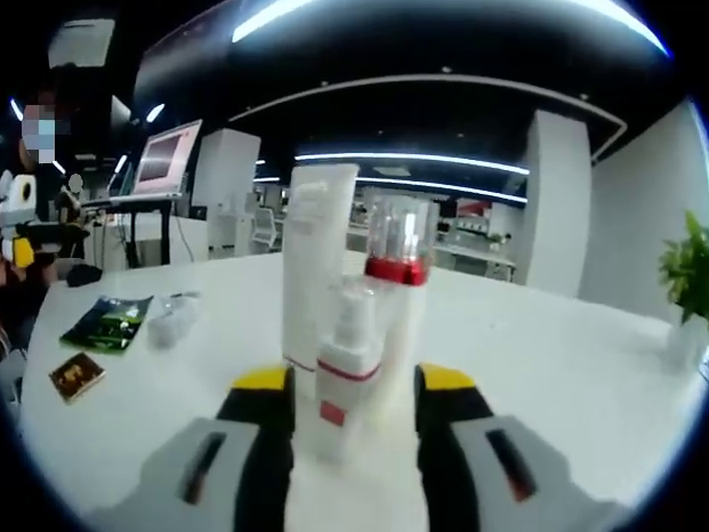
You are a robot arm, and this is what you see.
(1) Where along the depth axis is point (444,257), counting from the camera?
Solution: 2.53 m
(2) How much distance separates the camera from point (309,343)?
Solution: 0.17 m
(3) Which one is more distant from the lens: point (467,115) or point (408,424)?
Solution: Point (467,115)
(4) So how far away from us is point (440,258) in this picture?
Solution: 2.47 m
(5) quick q: point (321,467) under 0.08 m from the cam? Write 1 for yes and 0 for no.
Solution: 0
(6) what is distance of point (493,152) to the camera
Solution: 3.32 m
(7) What's the as-the-crow-flies distance from point (440,258) to point (309,343)?
Solution: 2.49 m
(8) what is distance between point (321,467) and point (444,257)
Solution: 2.63 m
